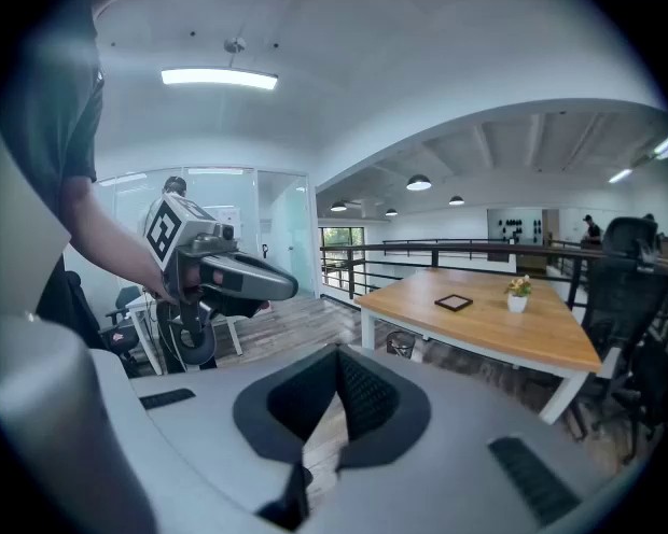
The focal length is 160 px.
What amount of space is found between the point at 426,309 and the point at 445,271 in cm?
76.7

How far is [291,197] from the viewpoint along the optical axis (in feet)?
10.05

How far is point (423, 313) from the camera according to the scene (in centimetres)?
59.7

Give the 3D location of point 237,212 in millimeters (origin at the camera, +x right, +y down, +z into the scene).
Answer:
(-1447, -814, 2169)

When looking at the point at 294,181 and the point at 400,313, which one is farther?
the point at 294,181

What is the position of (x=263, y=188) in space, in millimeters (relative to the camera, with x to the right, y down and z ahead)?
(-1271, -1402, 2628)

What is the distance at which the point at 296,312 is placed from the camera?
2.51 metres

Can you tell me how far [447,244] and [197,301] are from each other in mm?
1730

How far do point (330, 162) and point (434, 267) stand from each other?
235.6cm

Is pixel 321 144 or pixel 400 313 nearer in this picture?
pixel 400 313

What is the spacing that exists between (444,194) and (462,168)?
3.641 ft

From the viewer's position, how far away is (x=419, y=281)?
39.98 inches

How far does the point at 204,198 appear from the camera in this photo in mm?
1868

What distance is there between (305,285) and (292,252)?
2.549 feet

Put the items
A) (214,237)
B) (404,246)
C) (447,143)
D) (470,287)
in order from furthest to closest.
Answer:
(447,143), (404,246), (470,287), (214,237)

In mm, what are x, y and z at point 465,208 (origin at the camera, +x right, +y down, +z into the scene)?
(4662, -2081, 4605)

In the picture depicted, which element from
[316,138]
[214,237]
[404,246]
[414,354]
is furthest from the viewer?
[316,138]

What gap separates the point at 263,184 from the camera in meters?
2.56

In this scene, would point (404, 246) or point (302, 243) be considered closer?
point (404, 246)

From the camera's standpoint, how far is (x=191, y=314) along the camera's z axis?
0.16 m

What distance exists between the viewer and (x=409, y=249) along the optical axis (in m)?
1.66

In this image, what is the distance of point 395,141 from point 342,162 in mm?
975

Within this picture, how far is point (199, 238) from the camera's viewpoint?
0.491ft
